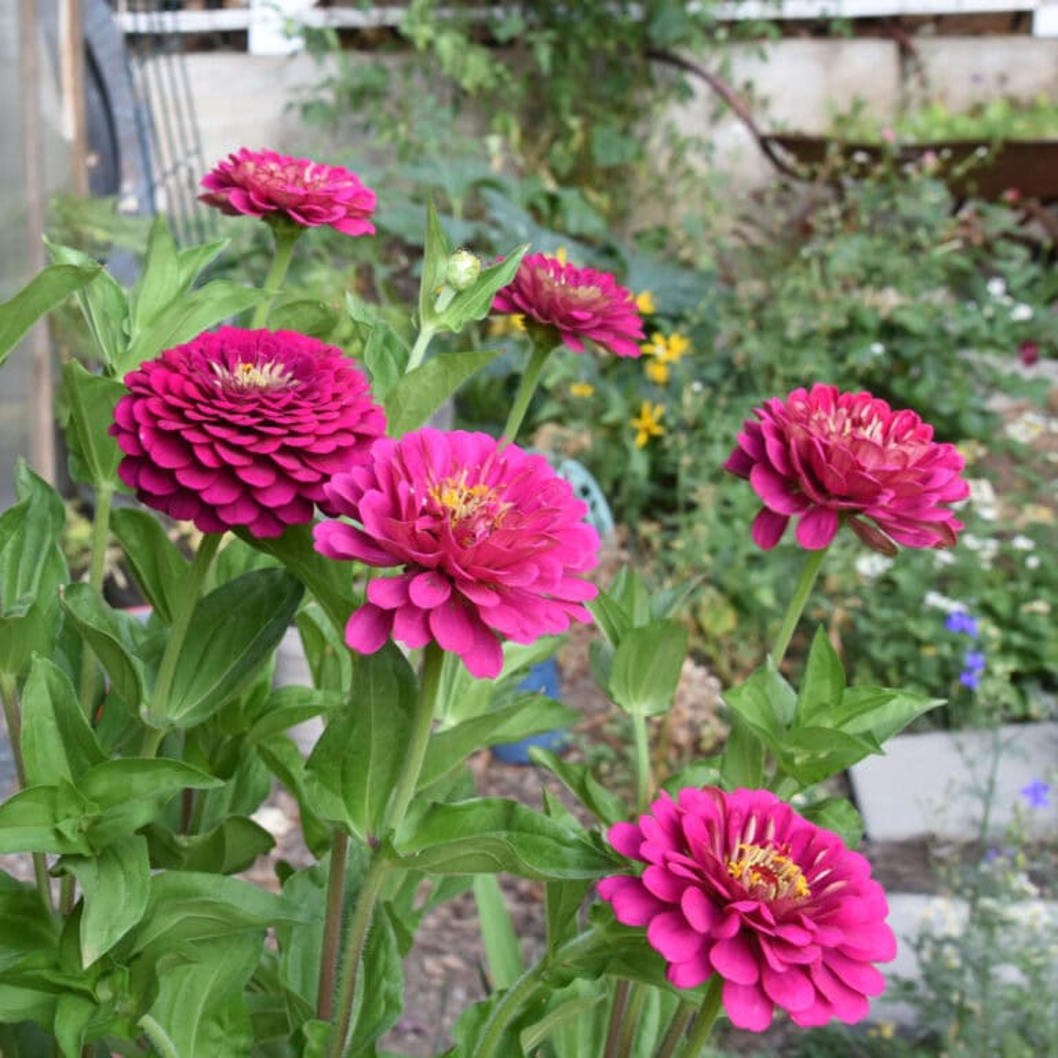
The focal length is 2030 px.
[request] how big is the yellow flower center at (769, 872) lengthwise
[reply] Maybe 2.6 centimetres.
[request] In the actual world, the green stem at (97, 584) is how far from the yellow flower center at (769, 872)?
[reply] 28.2 centimetres
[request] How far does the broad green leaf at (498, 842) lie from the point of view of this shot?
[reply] It's roughly 61.4 centimetres from the lens.
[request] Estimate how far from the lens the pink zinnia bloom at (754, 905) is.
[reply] 57.7 centimetres from the camera.
